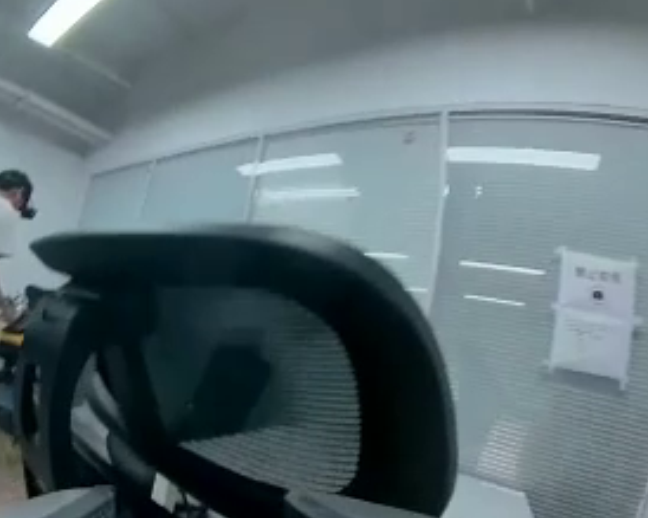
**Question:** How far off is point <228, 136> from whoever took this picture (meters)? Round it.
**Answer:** 2.31

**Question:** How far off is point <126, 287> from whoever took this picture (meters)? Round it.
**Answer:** 0.16

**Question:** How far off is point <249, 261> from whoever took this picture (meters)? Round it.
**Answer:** 0.13

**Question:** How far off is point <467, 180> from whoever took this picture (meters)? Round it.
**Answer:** 1.66

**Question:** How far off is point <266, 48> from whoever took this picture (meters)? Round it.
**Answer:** 2.39

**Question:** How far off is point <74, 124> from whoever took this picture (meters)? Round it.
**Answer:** 2.69

